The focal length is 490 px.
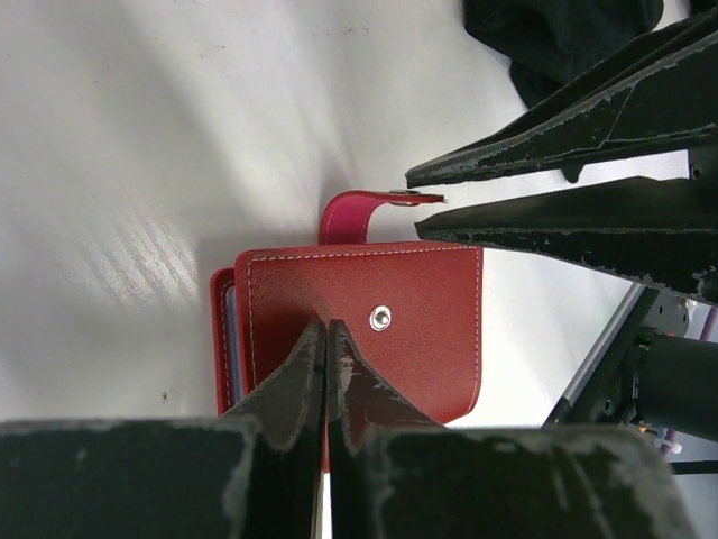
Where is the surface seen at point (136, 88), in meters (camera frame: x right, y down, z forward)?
(-0.061, -0.049, 0.129)

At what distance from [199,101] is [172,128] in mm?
12

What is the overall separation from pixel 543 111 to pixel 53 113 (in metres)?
0.130

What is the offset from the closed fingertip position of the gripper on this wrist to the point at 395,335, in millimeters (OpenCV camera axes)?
(23, 4, 23)

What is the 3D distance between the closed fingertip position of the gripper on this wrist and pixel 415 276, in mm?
43

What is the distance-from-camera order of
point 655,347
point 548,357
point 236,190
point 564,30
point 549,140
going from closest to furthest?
point 549,140, point 236,190, point 564,30, point 548,357, point 655,347

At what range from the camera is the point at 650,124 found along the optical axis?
9.3cm

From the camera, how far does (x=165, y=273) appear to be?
13.7 centimetres

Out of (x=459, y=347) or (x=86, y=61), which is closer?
(x=86, y=61)

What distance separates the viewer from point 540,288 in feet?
0.898

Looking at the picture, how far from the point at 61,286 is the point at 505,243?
0.115m

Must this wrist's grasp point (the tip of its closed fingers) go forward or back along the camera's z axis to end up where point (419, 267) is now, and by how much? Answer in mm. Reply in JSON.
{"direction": "forward", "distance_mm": 26}

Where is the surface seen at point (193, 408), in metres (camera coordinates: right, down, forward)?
(-0.051, 0.042, 0.145)

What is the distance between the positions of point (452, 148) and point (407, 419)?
165mm

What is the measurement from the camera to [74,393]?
123 mm

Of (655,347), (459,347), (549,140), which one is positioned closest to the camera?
(549,140)

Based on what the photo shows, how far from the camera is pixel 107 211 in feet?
0.412

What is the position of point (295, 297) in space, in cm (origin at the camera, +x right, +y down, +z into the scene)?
(-1.9, 0.8, 14.7)

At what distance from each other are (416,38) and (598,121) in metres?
0.118

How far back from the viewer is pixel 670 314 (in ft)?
1.265

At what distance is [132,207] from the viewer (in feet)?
0.426

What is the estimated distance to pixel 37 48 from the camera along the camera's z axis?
113 mm

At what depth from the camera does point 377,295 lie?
0.166 metres

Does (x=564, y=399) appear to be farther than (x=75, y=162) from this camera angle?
Yes

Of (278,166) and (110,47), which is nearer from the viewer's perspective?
(110,47)

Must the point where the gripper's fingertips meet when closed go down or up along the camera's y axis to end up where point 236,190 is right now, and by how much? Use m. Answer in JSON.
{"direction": "up", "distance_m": 0.044}

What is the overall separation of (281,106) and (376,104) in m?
0.043
